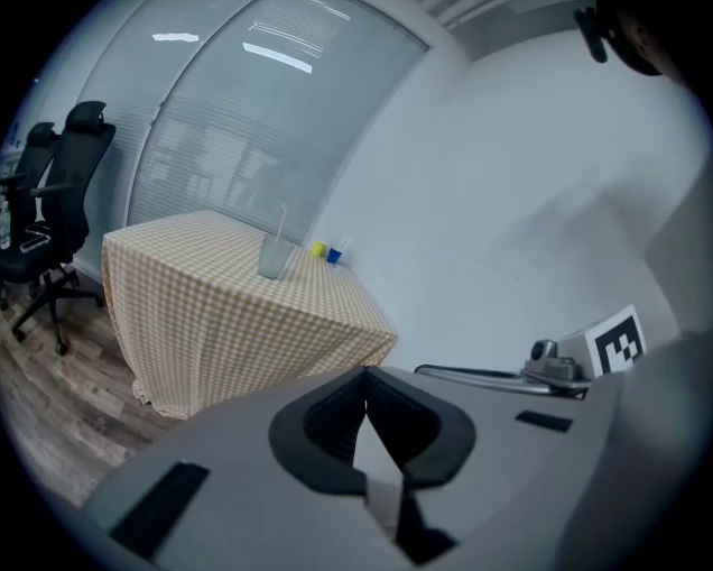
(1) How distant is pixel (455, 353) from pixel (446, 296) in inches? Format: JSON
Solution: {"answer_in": 5.6}
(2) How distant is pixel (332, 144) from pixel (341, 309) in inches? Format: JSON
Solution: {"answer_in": 31.8}
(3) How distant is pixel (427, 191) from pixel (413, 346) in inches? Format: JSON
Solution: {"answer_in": 20.9}
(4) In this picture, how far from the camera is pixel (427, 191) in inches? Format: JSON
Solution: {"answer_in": 21.2}
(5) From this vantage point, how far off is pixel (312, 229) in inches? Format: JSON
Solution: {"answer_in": 33.8}
